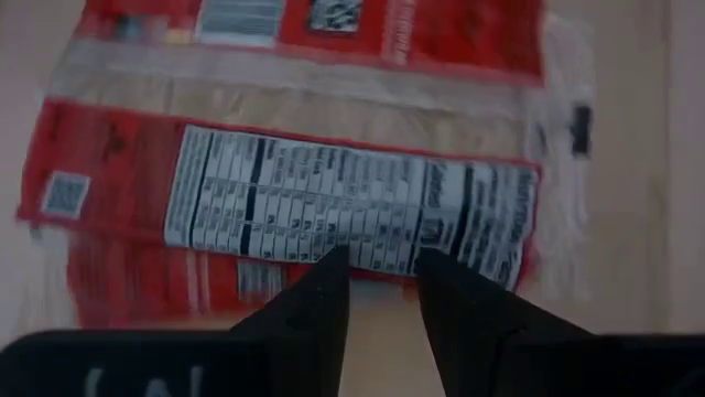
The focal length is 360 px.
The side offset from the fingertips to the top bag located at (x=343, y=210) works out to 1.4 cm to the left.
Looking down the gripper's axis, the fingertips are behind the top bag located at (x=343, y=210) by 0.7 cm.
Seen from the wrist camera, the top bag located at (x=343, y=210) sits off the gripper axis vertically, at 1.5 cm up.
